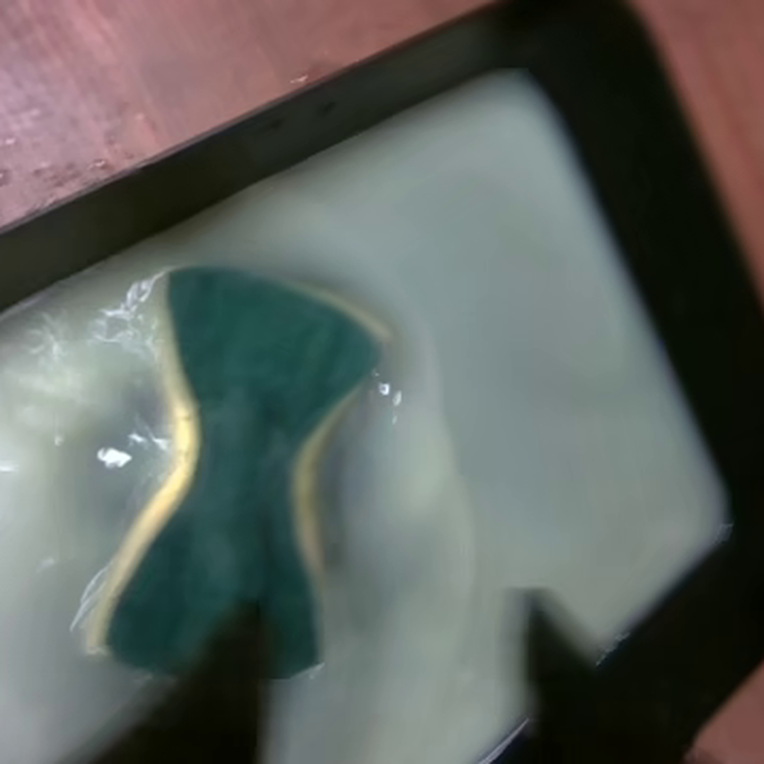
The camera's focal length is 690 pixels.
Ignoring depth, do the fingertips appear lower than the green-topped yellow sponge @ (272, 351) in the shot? Yes.
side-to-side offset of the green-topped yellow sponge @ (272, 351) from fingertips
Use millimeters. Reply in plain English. 24 mm left or so.
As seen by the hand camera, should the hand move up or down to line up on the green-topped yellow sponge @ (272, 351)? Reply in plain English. Shift up.
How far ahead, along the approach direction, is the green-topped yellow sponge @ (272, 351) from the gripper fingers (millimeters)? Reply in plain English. 60 mm along the approach axis.
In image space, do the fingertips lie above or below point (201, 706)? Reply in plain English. In the image, the fingertips are above point (201, 706).
